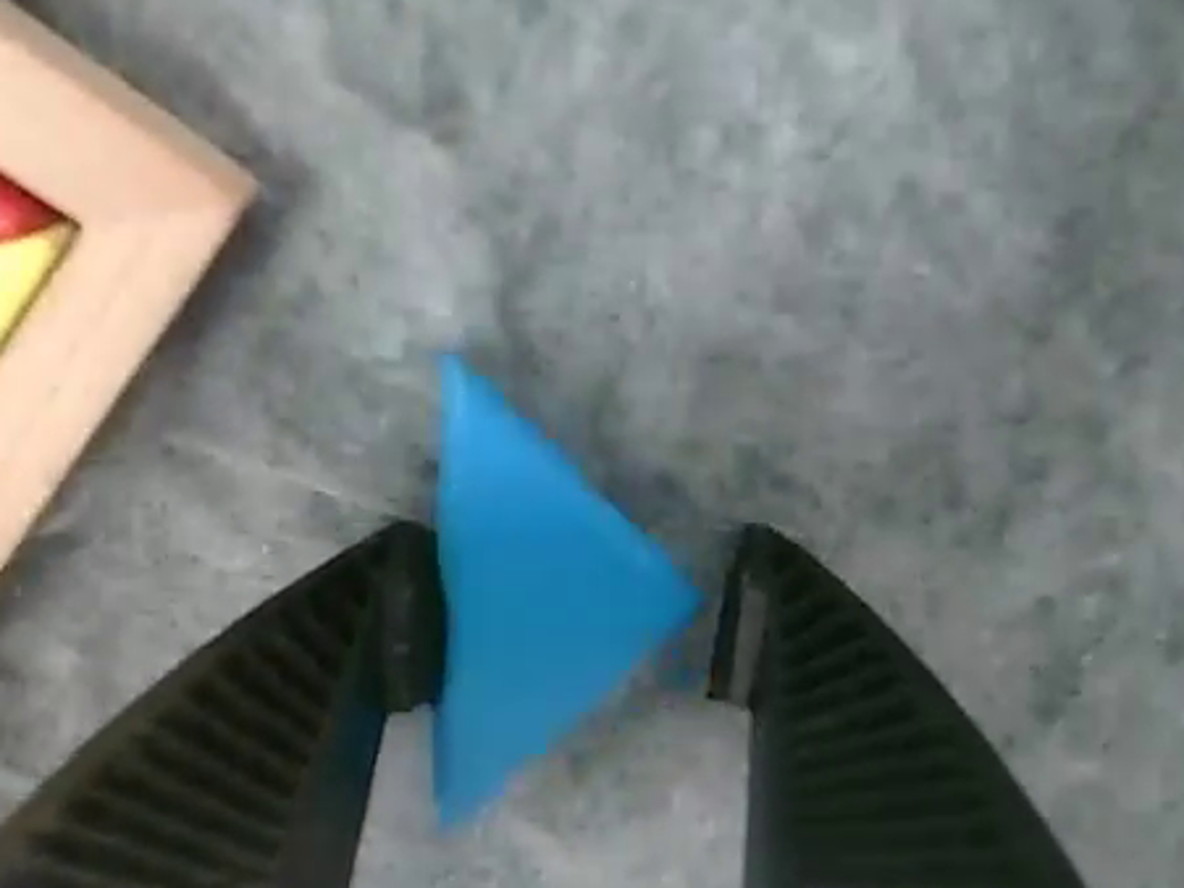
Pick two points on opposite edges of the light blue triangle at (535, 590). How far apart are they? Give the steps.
True size ≈ 2.4 cm
Edges: (443, 589), (695, 592)
Apparent size = √((695 - 443)² + (592 - 589)²) = 252 px
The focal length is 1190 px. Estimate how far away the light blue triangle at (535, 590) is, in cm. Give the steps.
Depth = focal length × true size / apparent size = 1190 × 2.4 / 252 = 11.3 cm
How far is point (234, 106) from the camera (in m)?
0.102
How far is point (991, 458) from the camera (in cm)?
11.8
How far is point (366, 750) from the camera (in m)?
0.105
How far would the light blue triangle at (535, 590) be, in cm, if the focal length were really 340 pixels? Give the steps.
Depth = focal length × true size / apparent size = 340 × 2.4 / 252 = 3.2 cm
